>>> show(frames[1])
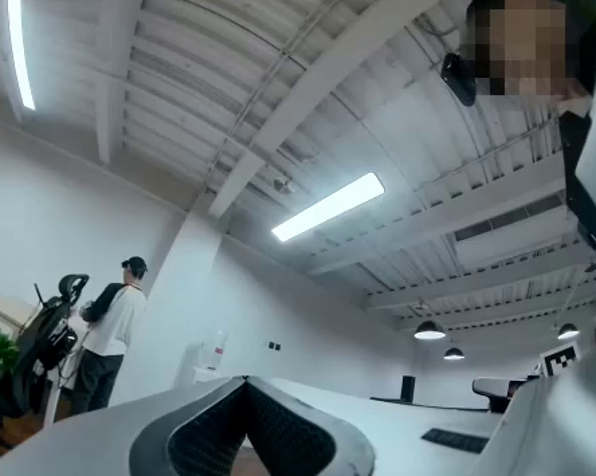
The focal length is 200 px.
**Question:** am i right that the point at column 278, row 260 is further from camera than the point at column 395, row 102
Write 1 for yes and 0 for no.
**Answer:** 1

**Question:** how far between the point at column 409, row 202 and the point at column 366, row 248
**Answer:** 77 cm

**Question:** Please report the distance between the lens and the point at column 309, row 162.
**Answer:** 204 cm

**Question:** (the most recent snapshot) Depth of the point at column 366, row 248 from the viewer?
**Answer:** 265 cm

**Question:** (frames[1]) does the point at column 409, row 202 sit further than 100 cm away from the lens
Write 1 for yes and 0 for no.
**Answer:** 1

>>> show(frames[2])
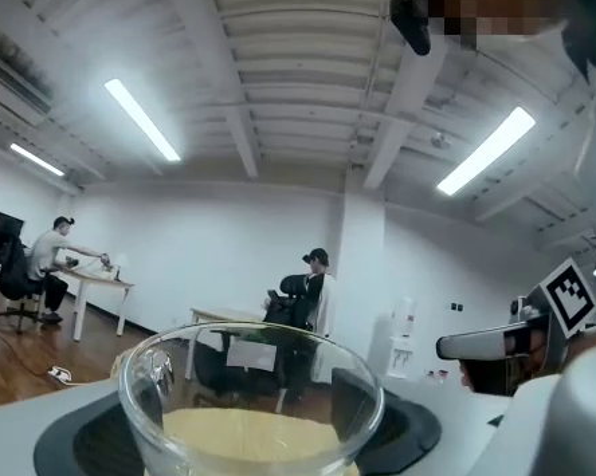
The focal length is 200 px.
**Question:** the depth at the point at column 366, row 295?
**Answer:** 232 cm

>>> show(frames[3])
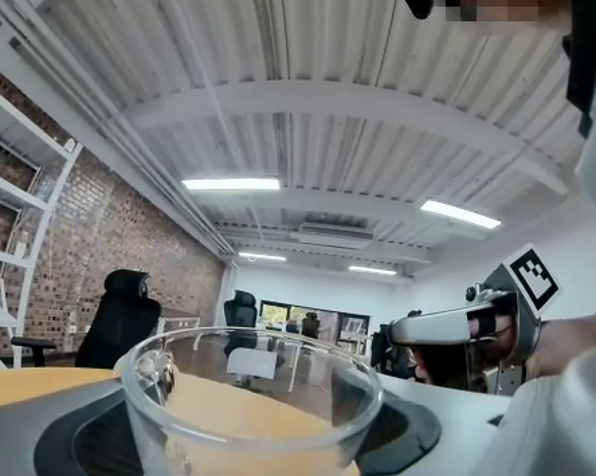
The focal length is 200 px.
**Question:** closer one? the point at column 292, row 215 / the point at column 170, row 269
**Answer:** the point at column 170, row 269

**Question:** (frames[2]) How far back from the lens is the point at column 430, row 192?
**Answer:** 284 cm

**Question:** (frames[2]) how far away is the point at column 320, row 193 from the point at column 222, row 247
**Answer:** 154 cm

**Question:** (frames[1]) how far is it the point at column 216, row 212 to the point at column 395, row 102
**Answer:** 209 cm

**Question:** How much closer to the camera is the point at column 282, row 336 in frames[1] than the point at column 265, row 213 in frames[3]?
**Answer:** 134 cm

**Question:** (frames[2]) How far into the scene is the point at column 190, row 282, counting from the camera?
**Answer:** 249 cm

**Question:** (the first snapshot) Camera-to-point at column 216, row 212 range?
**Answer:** 233 cm

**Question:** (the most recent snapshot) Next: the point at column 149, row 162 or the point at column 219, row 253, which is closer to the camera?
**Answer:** the point at column 149, row 162

